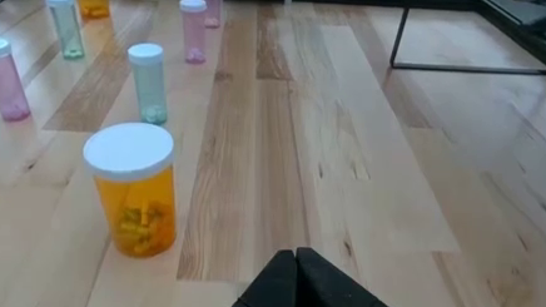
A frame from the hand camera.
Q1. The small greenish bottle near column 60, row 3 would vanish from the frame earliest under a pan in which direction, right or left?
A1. right

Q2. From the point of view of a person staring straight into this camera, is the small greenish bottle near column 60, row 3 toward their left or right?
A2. right

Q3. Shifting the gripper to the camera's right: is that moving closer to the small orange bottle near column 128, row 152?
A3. no

